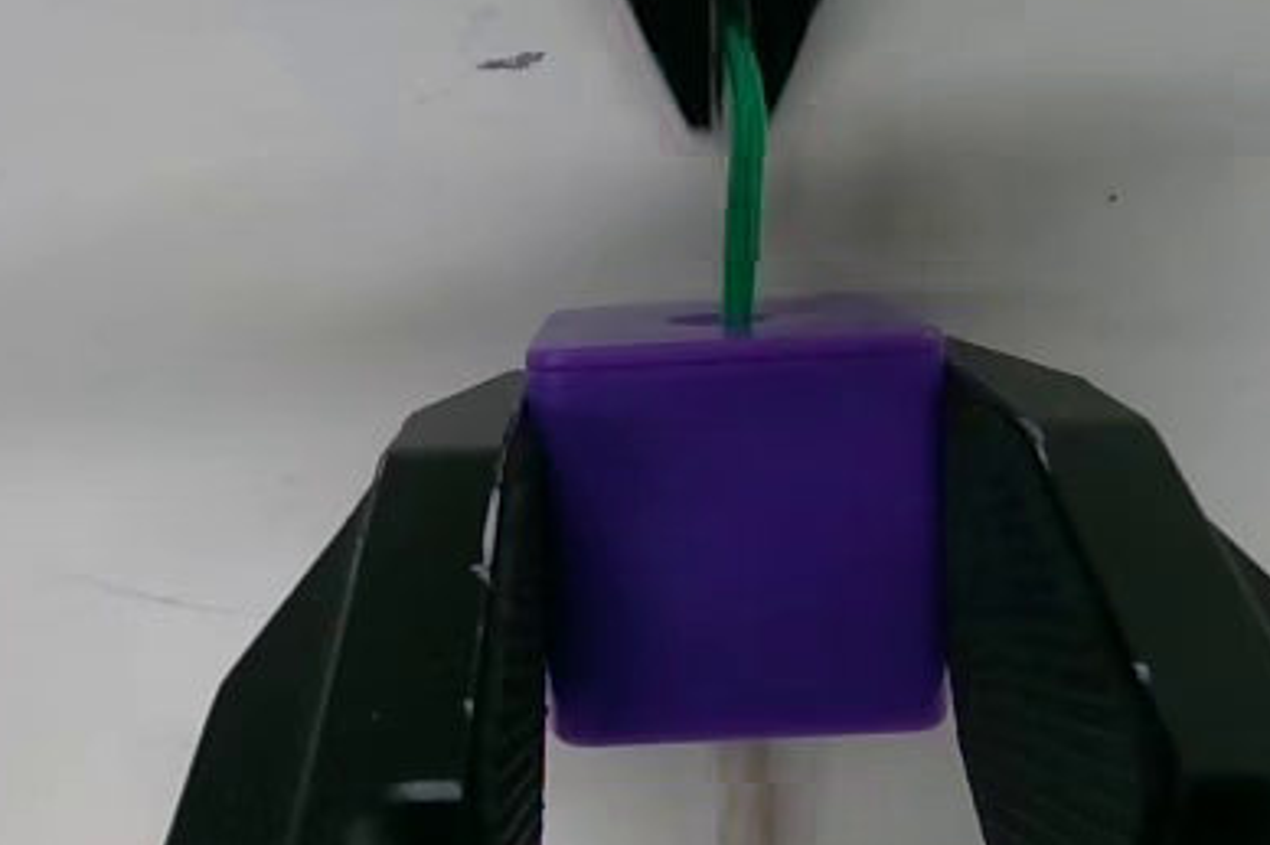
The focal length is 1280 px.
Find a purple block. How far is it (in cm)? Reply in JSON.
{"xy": [742, 477], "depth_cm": 8.7}
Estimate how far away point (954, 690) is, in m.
0.088
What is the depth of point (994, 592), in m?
0.079
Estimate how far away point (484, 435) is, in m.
0.080
